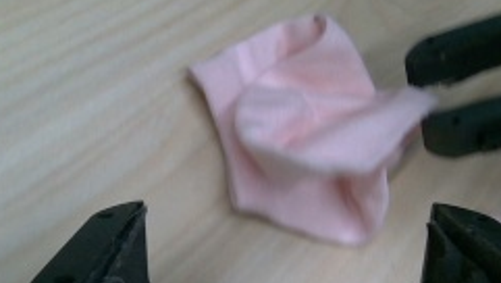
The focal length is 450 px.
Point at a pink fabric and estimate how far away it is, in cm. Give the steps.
Location: (312, 132)
Edges: (257, 213), (338, 28)
Span in the image = √((338 − 257)² + (213 − 28)²) = 202 px
True span ≈ 8.1 cm
Distance = focal length × true span ÷ span in the image = 450 × 8.1 ÷ 202 = 18.0 cm
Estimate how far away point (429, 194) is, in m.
0.21
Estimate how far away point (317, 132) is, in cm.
16.5
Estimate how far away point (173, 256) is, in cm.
15.5
